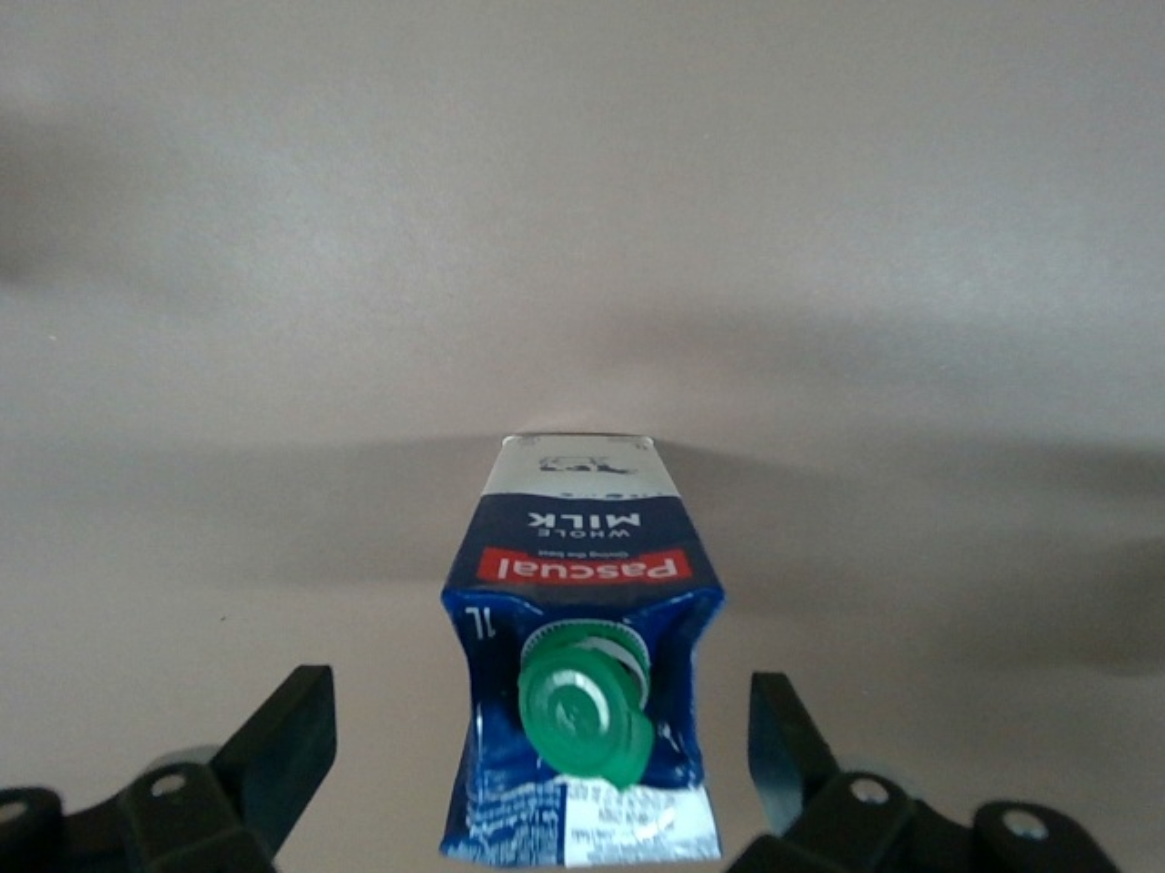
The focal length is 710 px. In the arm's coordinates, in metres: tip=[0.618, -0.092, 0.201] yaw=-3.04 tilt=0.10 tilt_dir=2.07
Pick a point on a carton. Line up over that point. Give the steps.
Carton: at (579, 712)
Spot straight below the gripper: (543, 710)
Error right in the picture ≈ 0.009 m
Error up in the picture ≈ 0.005 m
Picture right, in the arm's axes = (cos(yaw), sin(yaw)) = (cos(-3.04), sin(-3.04)) = (-0.995, -0.101)
Picture up, in the arm's axes = (-sin(yaw), cos(yaw)) = (0.101, -0.995)
Move = error right × picture right + error up × picture up = 0.009 × (-0.995, -0.101) + 0.005 × (0.101, -0.995) = (-0.008, -0.006) m
Goal = tip + move = (0.618, -0.092) + (-0.008, -0.006) = (0.610, -0.098) m
Distance to move = √((-0.008)² + (-0.006)²) = 0.010 m
Lined up already (within 0.02 m)? 0.010 < 0.02, so yes
